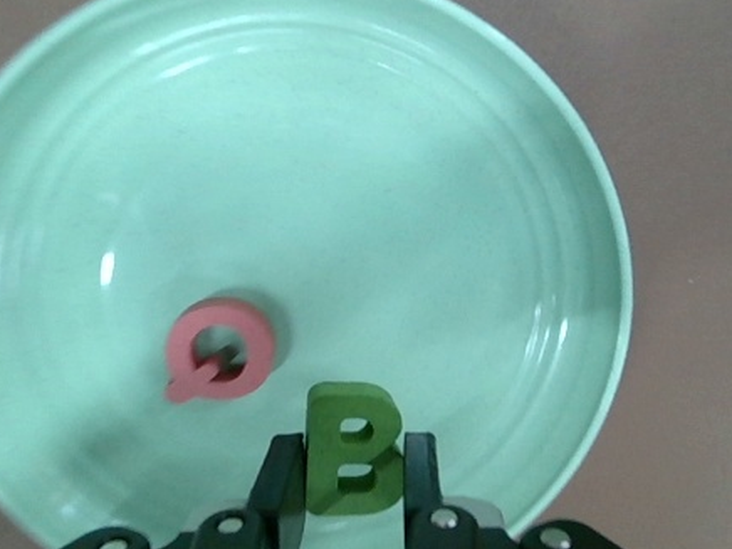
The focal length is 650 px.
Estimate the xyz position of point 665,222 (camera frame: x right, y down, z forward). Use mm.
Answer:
(97, -17, 206)

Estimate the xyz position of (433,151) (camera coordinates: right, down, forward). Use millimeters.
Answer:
(20, -37, 192)

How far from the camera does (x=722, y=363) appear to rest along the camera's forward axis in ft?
0.733

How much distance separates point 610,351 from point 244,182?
120mm

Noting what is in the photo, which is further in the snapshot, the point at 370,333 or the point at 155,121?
the point at 370,333

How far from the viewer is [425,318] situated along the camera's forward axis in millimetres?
209

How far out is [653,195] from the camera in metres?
0.203

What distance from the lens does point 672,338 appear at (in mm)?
219

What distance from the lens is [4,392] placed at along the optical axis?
0.197 meters

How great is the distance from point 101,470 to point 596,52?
0.202 metres

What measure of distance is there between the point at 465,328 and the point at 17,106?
143 mm

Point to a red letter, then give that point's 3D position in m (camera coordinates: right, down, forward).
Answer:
(220, 353), at (-0.045, 0.025, 0.208)

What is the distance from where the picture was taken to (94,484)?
212 millimetres

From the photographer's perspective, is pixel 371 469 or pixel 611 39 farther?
pixel 611 39

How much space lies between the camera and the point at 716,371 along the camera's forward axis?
224 mm

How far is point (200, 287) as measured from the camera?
8.00 inches

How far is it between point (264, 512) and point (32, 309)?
11.3 centimetres

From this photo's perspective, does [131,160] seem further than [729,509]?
No
